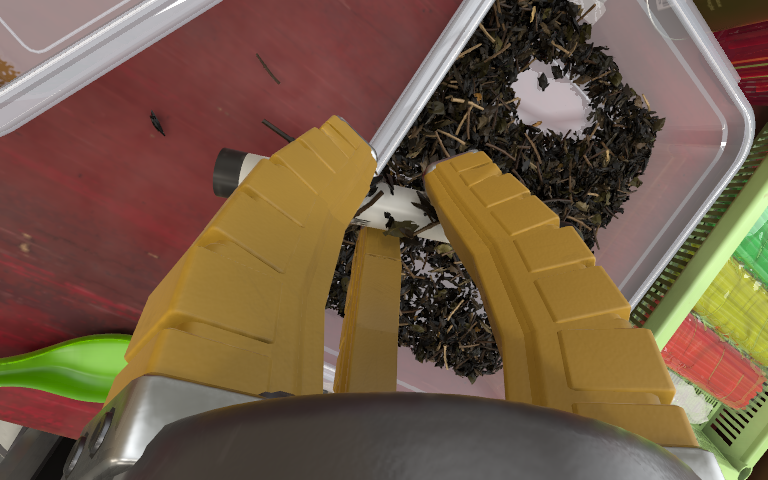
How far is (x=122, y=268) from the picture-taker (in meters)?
0.224

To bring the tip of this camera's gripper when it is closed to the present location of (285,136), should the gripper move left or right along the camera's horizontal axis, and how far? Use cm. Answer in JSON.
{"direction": "left", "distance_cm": 3.5}

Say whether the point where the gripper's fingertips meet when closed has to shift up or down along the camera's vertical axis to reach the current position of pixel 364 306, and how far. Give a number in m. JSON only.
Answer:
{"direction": "down", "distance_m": 0.037}

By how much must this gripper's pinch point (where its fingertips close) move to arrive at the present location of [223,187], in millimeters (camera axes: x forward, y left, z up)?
(-11, 56, 1)

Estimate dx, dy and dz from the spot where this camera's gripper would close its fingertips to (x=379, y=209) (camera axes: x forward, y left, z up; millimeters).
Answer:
(-5, 5, -6)

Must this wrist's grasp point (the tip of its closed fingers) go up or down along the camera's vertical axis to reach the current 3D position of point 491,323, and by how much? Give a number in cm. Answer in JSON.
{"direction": "down", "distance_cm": 3.6}

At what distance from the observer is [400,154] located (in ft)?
0.788

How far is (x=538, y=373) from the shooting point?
0.065m

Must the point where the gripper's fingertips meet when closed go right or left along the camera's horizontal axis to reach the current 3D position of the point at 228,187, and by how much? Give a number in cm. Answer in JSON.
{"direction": "left", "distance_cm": 5.5}

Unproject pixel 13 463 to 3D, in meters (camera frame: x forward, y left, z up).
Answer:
(0.610, 0.606, -0.366)

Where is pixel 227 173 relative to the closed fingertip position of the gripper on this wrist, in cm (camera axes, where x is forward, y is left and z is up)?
(-1.3, 5.4, 0.5)

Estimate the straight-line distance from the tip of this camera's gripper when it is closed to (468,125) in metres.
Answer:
0.116

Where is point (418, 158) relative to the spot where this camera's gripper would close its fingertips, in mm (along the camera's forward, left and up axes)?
(103, -19, 35)

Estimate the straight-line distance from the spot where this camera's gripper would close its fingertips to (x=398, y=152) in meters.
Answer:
0.111

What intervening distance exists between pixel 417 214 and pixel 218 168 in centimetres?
6.8

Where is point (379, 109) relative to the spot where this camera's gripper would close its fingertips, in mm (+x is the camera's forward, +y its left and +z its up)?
(105, 6, 67)

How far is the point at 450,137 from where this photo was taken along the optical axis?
232mm

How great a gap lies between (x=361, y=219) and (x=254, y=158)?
0.136ft

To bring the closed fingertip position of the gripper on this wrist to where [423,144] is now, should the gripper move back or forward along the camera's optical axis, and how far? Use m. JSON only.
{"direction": "forward", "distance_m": 0.100}
